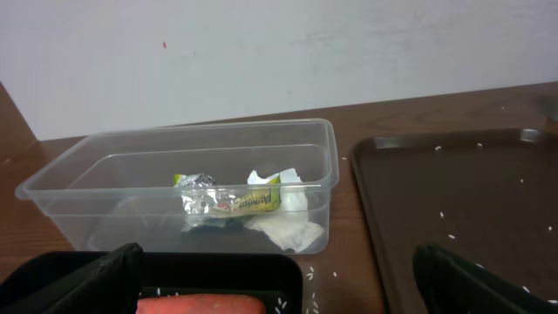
- fingertip offset to the black tray located at [260, 276] (cm): left 1.8, down 13.7, forward 11.1
- jaw tips to the white tissue located at [291, 231] forward along the gripper's pointing direction (cm): 14.5
- required lateral move for the white tissue located at [291, 231]: right
